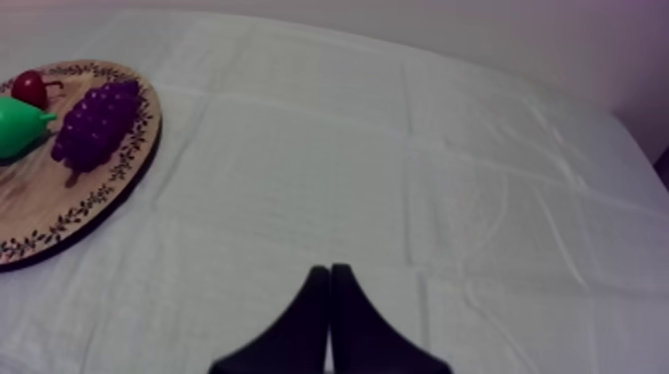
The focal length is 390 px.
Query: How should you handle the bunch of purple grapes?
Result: Close the gripper gently around the middle of the bunch and lift it straight up so the other fruit isn't knocked.
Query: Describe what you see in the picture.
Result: A round wooden board with a dark leafy border holds a purple bunch of grapes, a green fruit and a small red fruit at the left of a table covered in a pale, creased cloth, with dark gripper fingers at the bottom.
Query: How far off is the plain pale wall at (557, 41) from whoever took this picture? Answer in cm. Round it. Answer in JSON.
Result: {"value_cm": 59}
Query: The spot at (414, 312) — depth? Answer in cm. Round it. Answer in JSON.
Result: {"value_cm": 30}
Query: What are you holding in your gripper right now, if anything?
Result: Nothing, it's empty.
